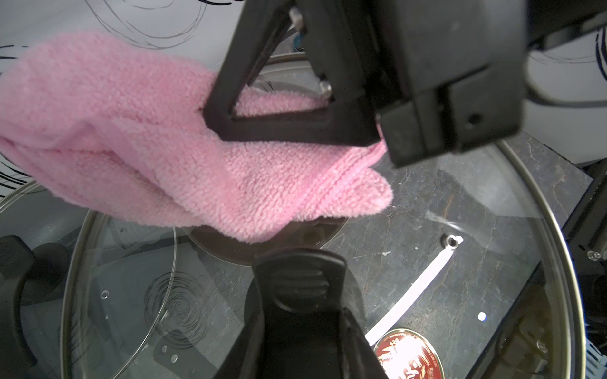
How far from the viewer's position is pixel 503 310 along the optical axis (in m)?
0.35

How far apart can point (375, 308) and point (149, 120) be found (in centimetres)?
38.0

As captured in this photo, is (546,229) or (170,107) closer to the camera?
(170,107)

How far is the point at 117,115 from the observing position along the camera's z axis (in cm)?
9.0

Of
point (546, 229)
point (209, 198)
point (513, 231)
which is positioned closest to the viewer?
point (209, 198)

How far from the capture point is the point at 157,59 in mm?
95

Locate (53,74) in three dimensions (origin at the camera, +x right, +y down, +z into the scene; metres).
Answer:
(-0.099, -0.043, 0.085)

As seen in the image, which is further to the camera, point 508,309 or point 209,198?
point 508,309

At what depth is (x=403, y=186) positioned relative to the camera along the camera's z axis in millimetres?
428

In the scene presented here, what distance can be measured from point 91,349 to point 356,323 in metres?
0.18

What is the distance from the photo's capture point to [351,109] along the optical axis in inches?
2.97

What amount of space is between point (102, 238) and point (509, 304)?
21.21 inches

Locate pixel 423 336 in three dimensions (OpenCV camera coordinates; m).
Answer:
(0.188, 0.216, 0.335)

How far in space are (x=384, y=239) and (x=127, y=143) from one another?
15.28 inches

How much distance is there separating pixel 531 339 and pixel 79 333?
1.774 ft

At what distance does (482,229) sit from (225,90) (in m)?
0.49

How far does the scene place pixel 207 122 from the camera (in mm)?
103

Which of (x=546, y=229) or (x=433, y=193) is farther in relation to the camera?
(x=433, y=193)

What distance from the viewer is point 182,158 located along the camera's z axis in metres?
0.09

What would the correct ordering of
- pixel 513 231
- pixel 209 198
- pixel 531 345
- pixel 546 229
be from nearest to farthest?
pixel 209 198 < pixel 546 229 < pixel 531 345 < pixel 513 231

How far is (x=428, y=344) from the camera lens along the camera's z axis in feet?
1.07

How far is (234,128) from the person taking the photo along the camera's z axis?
10.1 cm

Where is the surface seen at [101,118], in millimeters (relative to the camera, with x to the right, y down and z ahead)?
(-81, -27, 87)
